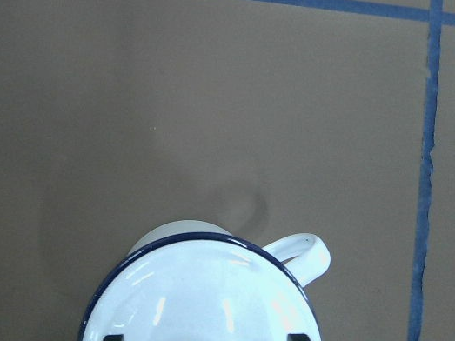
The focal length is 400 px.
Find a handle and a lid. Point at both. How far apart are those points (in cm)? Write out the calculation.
Handle: pixel (311, 256), depth ~ 21.7 cm
Lid: pixel (210, 286), depth ~ 17.7 cm
Gap in the image plane ~ 5.7 cm
Depth gap = 21.7 - 17.7 = 4.0 cm
Distance = sqrt(gap in the image plane**2 + depth gap**2) = sqrt(5.7**2 + 4.0**2) = 7.0 cm
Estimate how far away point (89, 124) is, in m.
0.285
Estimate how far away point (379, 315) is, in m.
0.279
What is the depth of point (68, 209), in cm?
27.9
